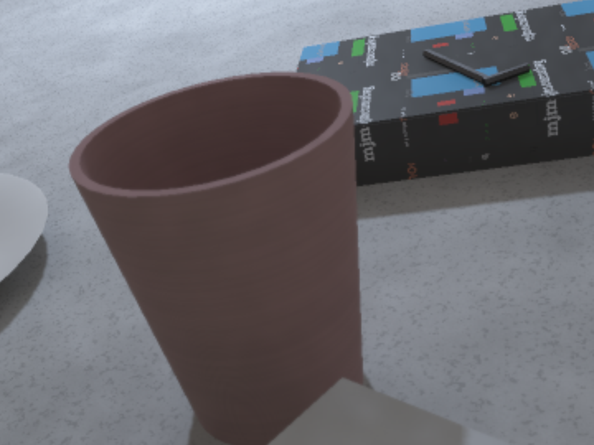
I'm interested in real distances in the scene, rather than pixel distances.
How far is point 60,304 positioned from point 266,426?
0.137 metres

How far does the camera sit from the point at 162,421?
27.6 cm

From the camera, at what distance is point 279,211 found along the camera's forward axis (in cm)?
21.2

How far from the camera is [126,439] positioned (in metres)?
0.272

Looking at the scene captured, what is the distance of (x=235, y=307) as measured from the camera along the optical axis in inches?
8.82

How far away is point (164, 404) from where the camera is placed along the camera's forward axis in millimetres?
283

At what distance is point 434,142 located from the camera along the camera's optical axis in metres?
0.378

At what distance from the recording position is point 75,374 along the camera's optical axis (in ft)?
1.009

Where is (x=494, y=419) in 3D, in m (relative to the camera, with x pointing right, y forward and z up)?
(0.055, 0.249, -0.055)

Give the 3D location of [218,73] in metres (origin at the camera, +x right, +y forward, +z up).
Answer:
(-0.050, 0.572, 0.095)

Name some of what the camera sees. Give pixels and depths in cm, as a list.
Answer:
- cup (240,243): 21.3 cm
- book (535,116): 36.8 cm
- hex key (474,73): 39.3 cm

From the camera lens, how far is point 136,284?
233 mm
